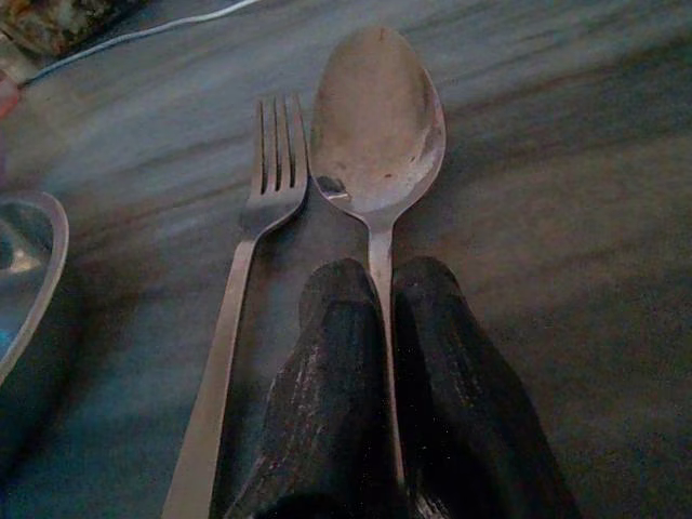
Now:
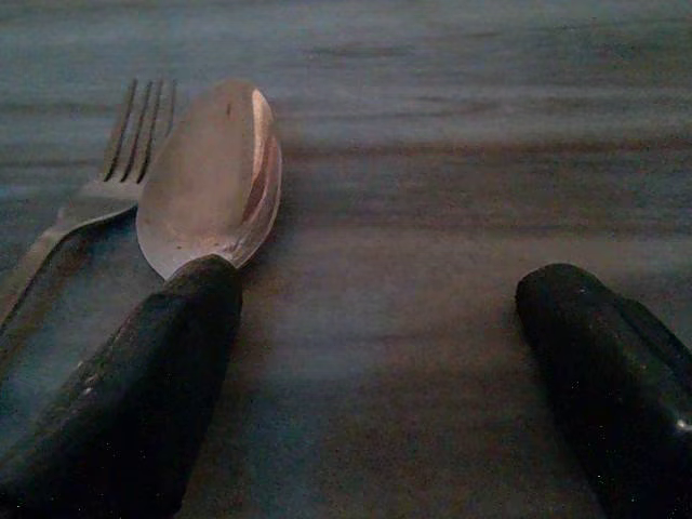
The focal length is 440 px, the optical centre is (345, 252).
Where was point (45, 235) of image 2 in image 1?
[239, 249]
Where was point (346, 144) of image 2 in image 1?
[473, 100]
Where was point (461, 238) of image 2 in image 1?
[635, 148]
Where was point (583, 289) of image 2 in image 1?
on the gripper
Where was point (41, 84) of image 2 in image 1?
[171, 137]
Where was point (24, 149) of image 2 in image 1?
[181, 190]
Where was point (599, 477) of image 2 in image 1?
on the gripper
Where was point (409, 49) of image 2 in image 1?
out of view
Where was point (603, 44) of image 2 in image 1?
out of view
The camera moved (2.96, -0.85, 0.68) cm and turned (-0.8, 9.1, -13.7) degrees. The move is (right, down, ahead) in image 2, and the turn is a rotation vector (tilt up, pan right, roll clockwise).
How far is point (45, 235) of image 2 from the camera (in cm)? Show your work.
Match in image 1: (239, 249)
Lens distortion: small
Without the rotation = (239, 249) rotated by (0.8, -9.1, 13.7) degrees = (167, 208)
Shift in x = 167 − 45 = 122 px
Pixels from centre = 167 − 345 = -178 px
Depth = (focal length × move right − pixels from centre × move ahead) / shift = (440 × 2.96 − (-178) × 0.68) / 122 = (1302.4 − (-121.04)) / 122 = 1423.44 / 122 = 11.7 cm
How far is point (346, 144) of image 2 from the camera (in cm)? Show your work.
Match in image 1: (473, 100)
Lens distortion: small
Without the rotation = (473, 100) rotated by (0.8, -9.1, 13.7) degrees = (433, 125)
Shift in x = 433 − 346 = 87 px
Pixels from centre = 433 − 345 = 88 px
Depth = (focal length × move right − pixels from centre × move ahead) / shift = (440 × 2.96 − 88 × 0.68) / 87 = (1302.4 − 59.84) / 87 = 1242.56 / 87 = 14.3 cm
